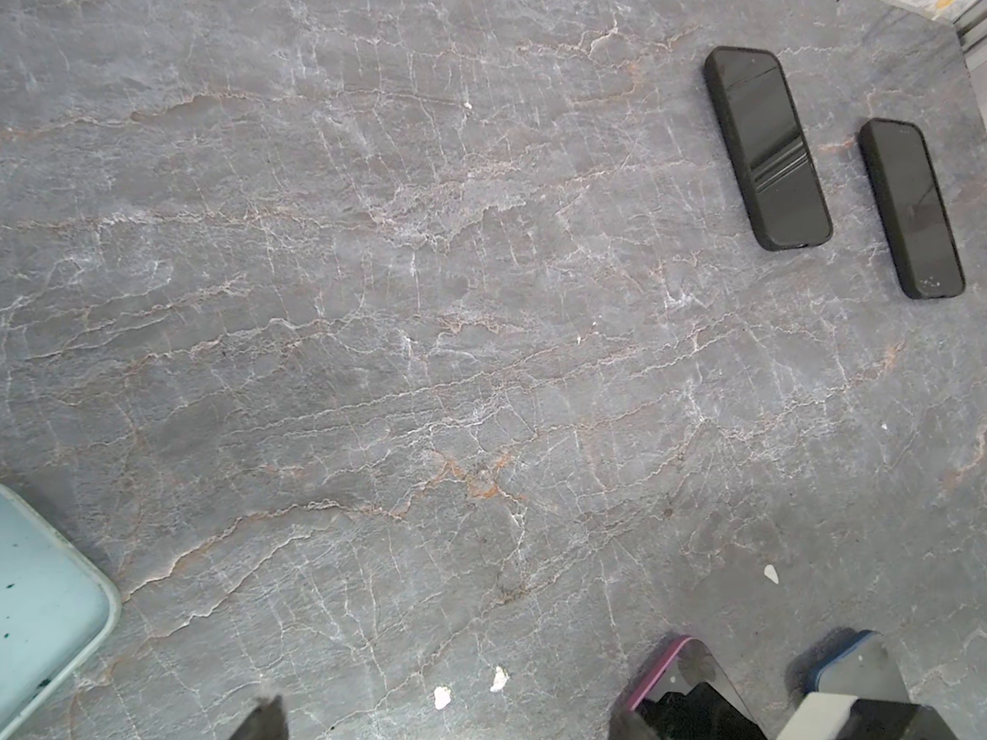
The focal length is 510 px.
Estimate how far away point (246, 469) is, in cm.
22.6
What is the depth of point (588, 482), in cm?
28.4
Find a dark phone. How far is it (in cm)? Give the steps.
Pixel: (767, 148)
Edges: (735, 47), (799, 247)
Size in pixels = √((799 - 735)² + (247 - 47)²) = 210 px
Actual size ≈ 15.2 cm
Distance from the camera = focal length × actual size / size in pixels = 510 × 15.2 / 210 = 36.9 cm
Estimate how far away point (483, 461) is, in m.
0.265
